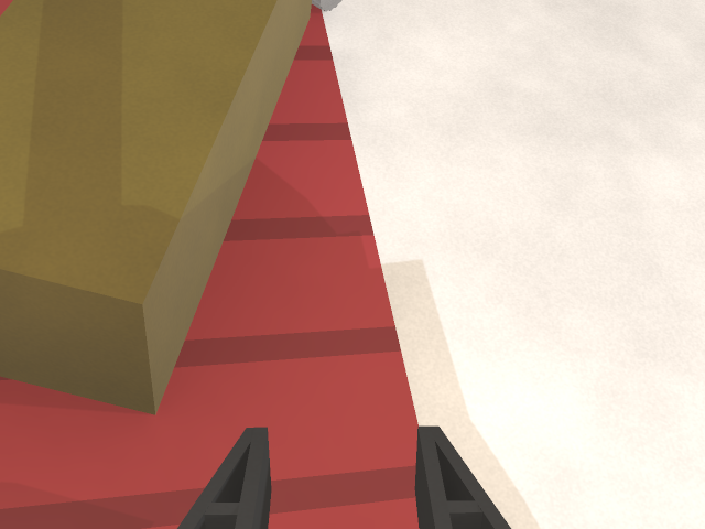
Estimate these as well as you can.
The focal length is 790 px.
1. Quick check: how far is point (561, 416) from the block located at (79, 189) in inches? Round it.
I'd say 4 inches.
2. how far apart point (90, 223) and point (669, 466)
Measure in inches. Round it.
Approximately 5 inches.
3. what is distance of the block located at (79, 189) to the camera
Measure in inches. Round it.
Roughly 5 inches.
4. Which is closer to where the photo was taken from, point (339, 105) or point (534, 481)?
Point (534, 481) is in front.
5. Based on this photo, what's the distance between point (578, 257) and point (339, 105) in inches? Round it.
About 3 inches.
6. Let me know the depth of point (578, 257). Measure in inches. Round it.
Looks like 8 inches.
7. Camera distance of point (561, 416) in inches? Round it.
Somewhere near 7 inches.
8. closer to camera: point (669, 466) or point (90, 223)?
Point (90, 223) is nearer the lens.
